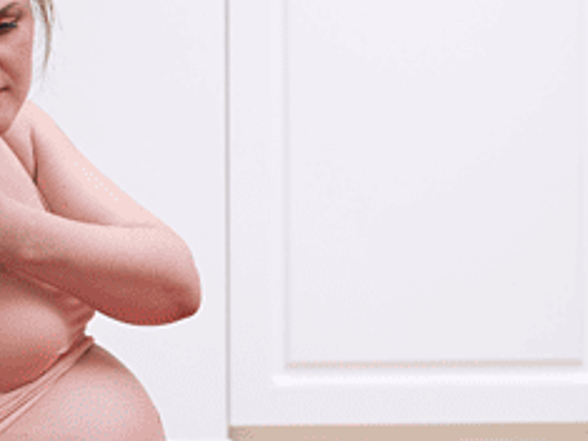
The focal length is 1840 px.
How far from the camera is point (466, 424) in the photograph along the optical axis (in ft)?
9.22

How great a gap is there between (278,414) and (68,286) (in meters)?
1.25

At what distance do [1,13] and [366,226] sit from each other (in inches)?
52.9

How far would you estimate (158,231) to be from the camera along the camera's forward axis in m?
1.62

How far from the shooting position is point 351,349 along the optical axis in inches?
109

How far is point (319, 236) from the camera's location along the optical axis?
9.07 feet

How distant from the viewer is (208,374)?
9.05 ft

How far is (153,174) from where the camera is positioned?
273 centimetres

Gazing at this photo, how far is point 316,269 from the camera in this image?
9.07 feet

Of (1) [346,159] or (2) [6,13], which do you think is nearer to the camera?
(2) [6,13]

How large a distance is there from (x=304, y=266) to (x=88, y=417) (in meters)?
1.18

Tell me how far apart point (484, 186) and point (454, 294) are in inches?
6.6

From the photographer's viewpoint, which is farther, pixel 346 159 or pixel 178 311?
pixel 346 159

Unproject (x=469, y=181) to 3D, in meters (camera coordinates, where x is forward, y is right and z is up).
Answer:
(2.77, 0.26, 0.06)

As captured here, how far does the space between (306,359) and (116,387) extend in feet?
3.76

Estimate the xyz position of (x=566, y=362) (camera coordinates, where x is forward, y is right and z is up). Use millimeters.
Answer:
(2786, 415, -215)

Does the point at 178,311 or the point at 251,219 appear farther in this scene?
the point at 251,219

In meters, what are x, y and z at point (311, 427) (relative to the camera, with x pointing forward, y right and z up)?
(2.81, 0.03, -0.32)

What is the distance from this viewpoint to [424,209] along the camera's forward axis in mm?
2767

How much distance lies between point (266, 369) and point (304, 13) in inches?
21.1

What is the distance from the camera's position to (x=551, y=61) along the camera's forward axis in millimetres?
2768
